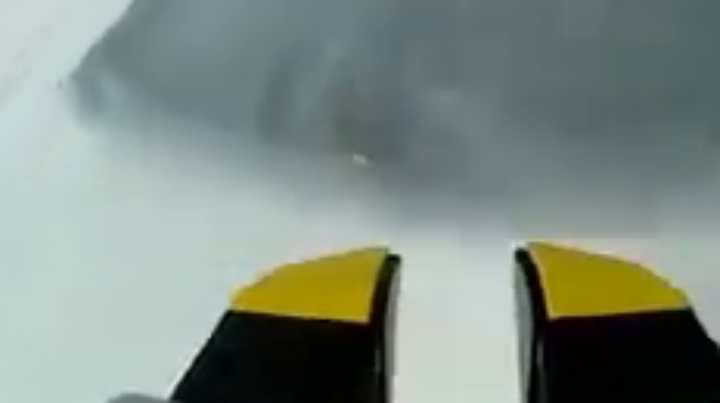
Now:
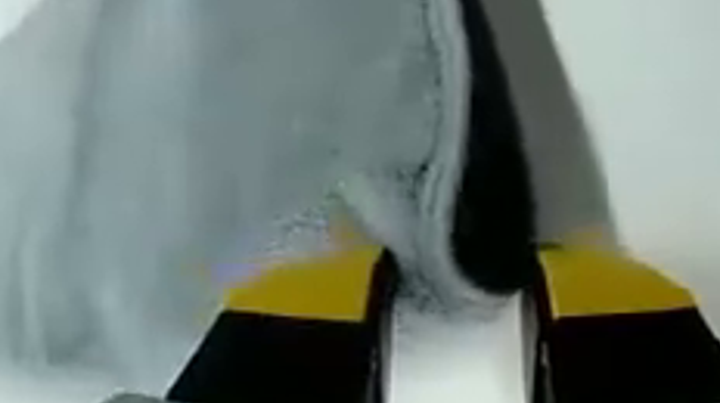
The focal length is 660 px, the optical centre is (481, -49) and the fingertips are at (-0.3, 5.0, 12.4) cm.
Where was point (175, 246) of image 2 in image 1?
[523, 83]
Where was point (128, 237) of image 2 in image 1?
[465, 57]
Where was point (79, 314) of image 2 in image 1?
[389, 106]
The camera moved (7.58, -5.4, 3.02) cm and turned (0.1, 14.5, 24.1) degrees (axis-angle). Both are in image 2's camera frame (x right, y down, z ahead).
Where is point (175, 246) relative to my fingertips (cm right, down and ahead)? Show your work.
In image 1: (523, 83)
Lens distortion: too large to triangulate
Depth by eye ≈ 16.3 cm
Right of the camera ≈ -8.9 cm
Down from the camera ≈ 8.6 cm
Offset = (right, down, depth) − fingertips = (-8.9, 8.6, 16.3) − (-0.3, 5.0, 12.4) = (-8.6, 3.6, 3.9) cm
Between the fingers? no
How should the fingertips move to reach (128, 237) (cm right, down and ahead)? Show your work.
In image 1: (465, 57)
Lens distortion: too large to triangulate
Depth by eye ≈ 17.4 cm
Right of the camera ≈ -11.2 cm
Down from the camera ≈ 9.1 cm
Offset = (right, down, depth) − fingertips = (-11.2, 9.1, 17.4) − (-0.3, 5.0, 12.4) = (-10.9, 4.1, 5.0) cm
Between the fingers? no
